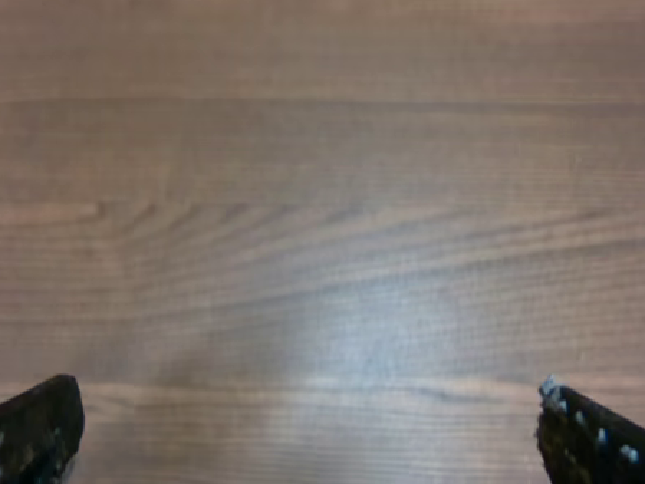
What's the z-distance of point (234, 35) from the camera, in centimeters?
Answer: 39
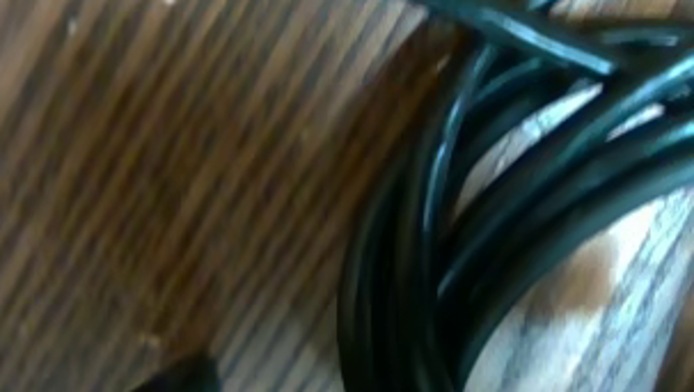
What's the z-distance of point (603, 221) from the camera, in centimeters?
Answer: 8
